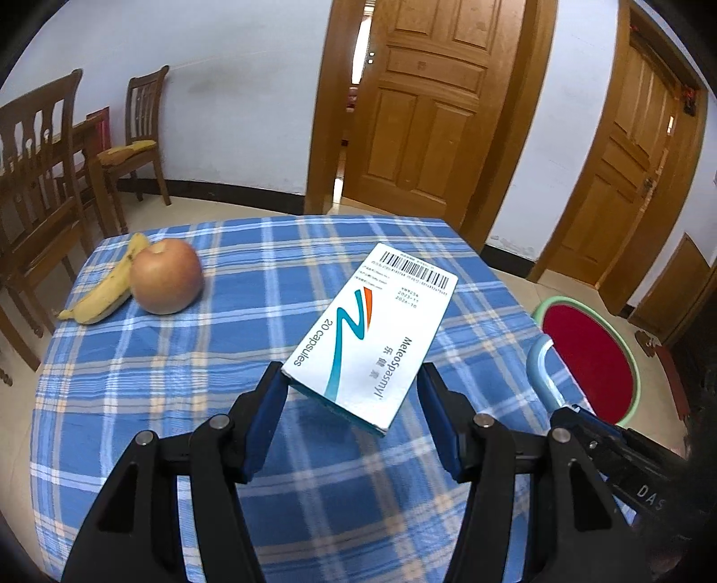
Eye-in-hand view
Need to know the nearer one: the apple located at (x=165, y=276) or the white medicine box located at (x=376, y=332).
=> The white medicine box.
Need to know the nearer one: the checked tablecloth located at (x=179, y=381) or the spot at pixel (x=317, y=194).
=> The checked tablecloth located at (x=179, y=381).
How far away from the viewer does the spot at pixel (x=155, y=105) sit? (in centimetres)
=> 93.7 centimetres.
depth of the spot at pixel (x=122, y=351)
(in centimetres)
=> 17.4 centimetres.
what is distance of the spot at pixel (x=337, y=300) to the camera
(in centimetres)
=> 12.6 centimetres.
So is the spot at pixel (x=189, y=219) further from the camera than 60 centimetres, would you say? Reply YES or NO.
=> YES.
